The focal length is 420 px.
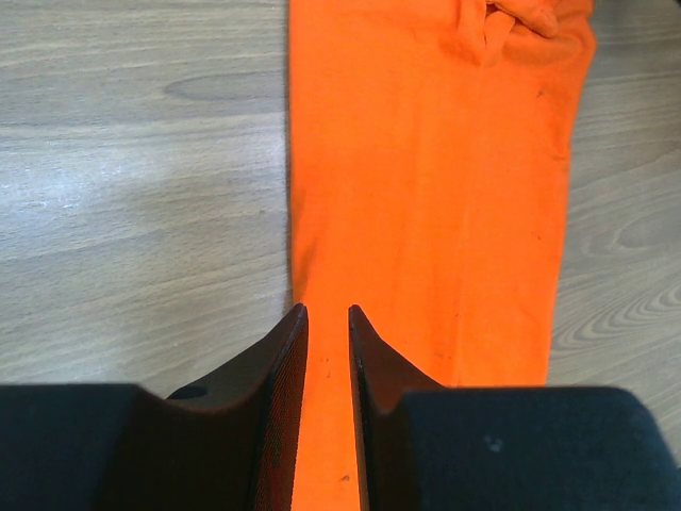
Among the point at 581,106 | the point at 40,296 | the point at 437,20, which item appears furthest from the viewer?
the point at 581,106

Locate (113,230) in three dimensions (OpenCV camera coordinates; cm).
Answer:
(-11.3, -1.5, 20.4)

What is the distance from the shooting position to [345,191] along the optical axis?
244 millimetres

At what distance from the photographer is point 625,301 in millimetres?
357

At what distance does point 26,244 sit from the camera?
0.191 m

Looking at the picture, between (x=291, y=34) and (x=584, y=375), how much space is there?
0.344m

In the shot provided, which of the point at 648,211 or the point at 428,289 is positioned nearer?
the point at 428,289

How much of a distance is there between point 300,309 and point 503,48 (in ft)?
0.769

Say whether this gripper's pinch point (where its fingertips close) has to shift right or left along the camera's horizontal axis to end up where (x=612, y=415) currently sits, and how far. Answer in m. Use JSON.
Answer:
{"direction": "right", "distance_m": 0.027}

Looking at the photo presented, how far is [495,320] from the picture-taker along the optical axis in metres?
0.301

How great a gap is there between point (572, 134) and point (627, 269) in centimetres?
13.2

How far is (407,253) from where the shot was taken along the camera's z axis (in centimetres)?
26.4

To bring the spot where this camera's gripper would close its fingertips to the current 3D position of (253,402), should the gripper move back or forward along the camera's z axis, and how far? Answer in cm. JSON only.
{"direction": "back", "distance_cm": 8.4}

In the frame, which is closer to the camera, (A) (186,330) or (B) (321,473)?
(A) (186,330)

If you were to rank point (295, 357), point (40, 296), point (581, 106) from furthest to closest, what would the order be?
point (581, 106) → point (40, 296) → point (295, 357)

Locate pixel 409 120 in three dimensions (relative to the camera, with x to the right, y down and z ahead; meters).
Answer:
(0.040, -0.085, 0.254)

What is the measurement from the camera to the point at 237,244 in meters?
0.228

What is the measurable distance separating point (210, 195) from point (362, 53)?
0.389ft

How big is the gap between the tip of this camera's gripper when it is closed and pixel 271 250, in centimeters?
9.6

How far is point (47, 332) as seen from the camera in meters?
0.199

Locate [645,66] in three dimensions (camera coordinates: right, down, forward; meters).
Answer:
(0.240, -0.154, 0.327)

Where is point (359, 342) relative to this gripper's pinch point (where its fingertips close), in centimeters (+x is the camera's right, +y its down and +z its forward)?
(1.0, 0.2, -4.5)

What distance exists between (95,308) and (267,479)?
0.173 metres

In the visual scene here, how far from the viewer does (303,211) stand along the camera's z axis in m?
0.236

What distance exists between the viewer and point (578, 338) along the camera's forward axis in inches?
13.43

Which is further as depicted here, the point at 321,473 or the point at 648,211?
the point at 648,211

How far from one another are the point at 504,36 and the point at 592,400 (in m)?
0.291
